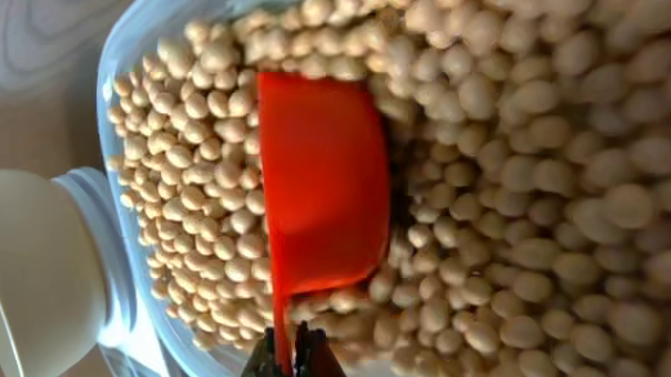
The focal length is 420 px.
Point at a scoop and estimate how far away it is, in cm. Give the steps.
Location: (326, 176)
Opposite edges: (267, 223), (388, 213)
Size in pixels = sqrt((388 - 267)^2 + (223 - 213)^2) = 121 px
Actual size ≈ 2.7 cm
Depth = focal length * actual size / size in pixels = 420 * 2.7 / 121 = 9.4 cm
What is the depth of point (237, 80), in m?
0.109
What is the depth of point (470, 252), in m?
0.087
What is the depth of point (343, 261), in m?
0.094
